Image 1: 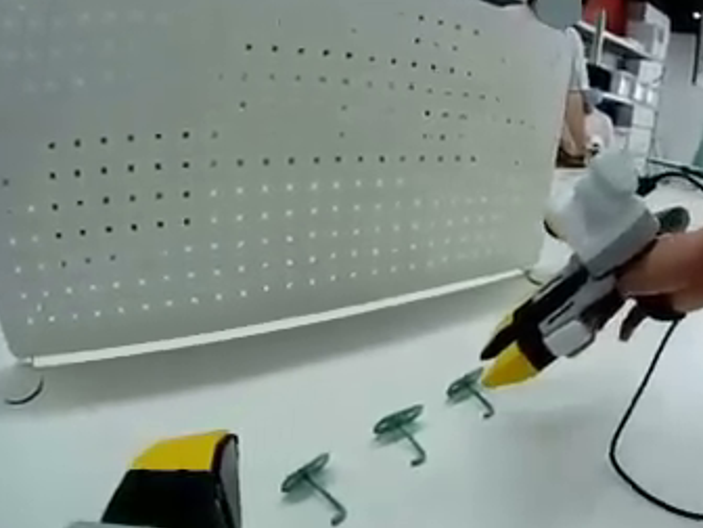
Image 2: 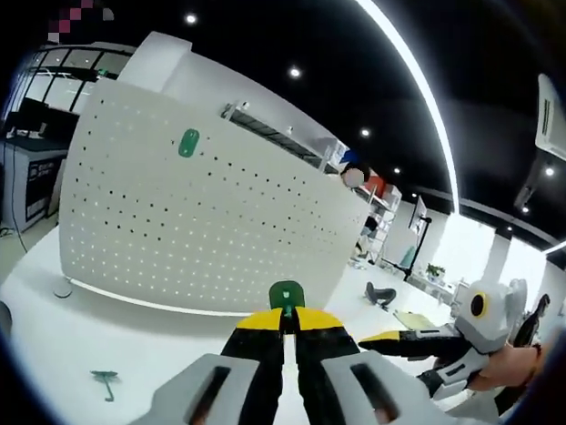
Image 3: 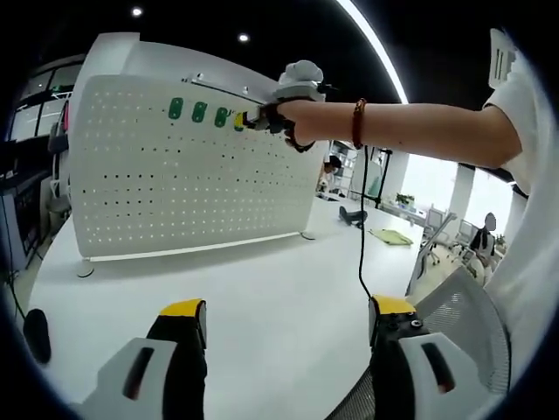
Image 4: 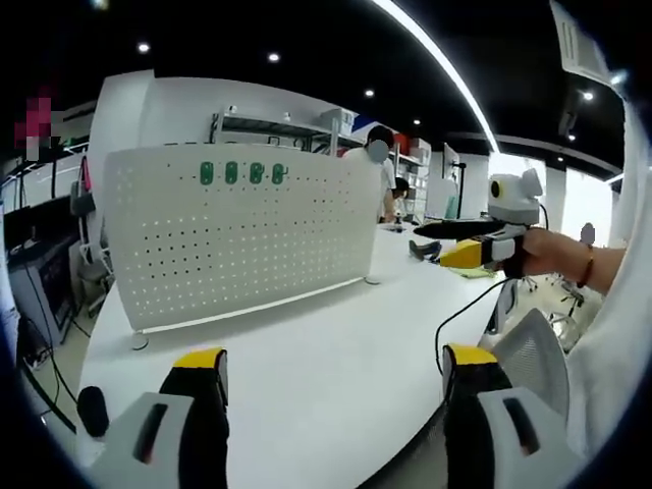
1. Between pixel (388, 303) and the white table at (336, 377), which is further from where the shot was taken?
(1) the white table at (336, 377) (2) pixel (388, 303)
(2) pixel (388, 303)
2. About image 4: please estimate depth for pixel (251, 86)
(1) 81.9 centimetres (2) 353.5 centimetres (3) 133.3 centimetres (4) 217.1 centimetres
(4) 217.1 centimetres
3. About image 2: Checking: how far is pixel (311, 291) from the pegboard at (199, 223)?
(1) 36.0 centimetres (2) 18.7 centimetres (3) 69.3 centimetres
(1) 36.0 centimetres
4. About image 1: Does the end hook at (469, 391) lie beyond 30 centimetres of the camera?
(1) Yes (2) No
(1) Yes
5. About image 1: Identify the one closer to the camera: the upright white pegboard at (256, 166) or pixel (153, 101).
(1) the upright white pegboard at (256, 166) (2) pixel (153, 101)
(2) pixel (153, 101)
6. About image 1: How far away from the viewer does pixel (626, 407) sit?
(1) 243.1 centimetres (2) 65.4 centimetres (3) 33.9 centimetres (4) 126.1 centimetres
(3) 33.9 centimetres
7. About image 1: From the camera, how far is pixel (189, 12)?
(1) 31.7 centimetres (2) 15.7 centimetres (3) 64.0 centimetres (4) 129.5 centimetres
(1) 31.7 centimetres
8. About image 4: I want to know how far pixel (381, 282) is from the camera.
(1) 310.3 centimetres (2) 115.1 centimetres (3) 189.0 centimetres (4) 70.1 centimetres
(4) 70.1 centimetres
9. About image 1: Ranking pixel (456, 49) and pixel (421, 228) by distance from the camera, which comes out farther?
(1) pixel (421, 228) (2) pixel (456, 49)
(1) pixel (421, 228)
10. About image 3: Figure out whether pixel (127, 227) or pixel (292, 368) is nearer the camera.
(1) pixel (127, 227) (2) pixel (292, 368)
(2) pixel (292, 368)
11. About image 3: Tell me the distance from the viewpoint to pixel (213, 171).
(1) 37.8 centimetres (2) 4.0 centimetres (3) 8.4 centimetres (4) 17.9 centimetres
(1) 37.8 centimetres
